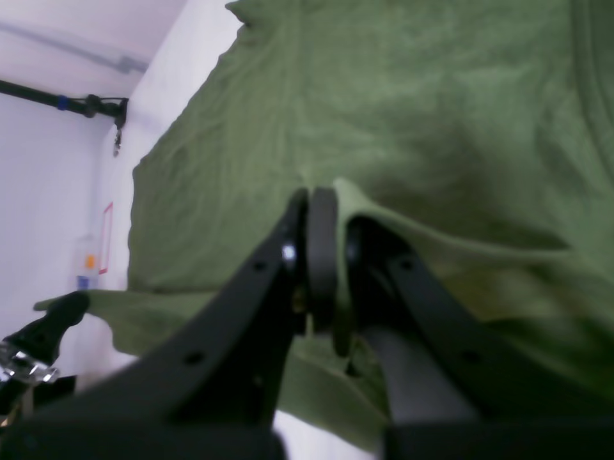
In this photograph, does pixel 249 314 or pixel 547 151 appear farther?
pixel 547 151

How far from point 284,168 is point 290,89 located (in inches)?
2.61

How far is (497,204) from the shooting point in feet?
0.44

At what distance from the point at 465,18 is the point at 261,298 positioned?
0.593ft

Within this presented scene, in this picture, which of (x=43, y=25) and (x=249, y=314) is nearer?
(x=249, y=314)

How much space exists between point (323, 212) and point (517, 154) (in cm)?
9.5

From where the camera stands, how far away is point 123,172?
2.460 feet

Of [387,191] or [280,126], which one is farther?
[280,126]

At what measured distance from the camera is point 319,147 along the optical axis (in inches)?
9.00

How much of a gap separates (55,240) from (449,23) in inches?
39.79

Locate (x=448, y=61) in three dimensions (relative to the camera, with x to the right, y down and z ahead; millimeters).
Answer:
(74, -88, 177)

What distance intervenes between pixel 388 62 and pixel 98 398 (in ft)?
0.71

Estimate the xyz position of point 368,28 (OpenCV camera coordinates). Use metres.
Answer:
(0.041, -0.132, 0.227)

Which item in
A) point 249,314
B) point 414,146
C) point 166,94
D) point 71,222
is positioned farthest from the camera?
point 71,222

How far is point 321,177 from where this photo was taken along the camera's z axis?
0.734 feet

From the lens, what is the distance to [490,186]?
136 mm

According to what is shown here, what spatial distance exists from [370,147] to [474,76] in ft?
0.20

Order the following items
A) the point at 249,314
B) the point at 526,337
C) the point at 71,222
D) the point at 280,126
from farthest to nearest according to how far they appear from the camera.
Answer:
the point at 71,222
the point at 280,126
the point at 526,337
the point at 249,314

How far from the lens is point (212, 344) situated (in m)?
0.06

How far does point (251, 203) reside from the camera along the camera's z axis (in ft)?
0.95

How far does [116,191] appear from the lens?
783 millimetres

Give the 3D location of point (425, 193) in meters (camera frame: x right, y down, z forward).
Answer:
(0.057, -0.017, 0.163)

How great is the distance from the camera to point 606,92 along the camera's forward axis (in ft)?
0.40
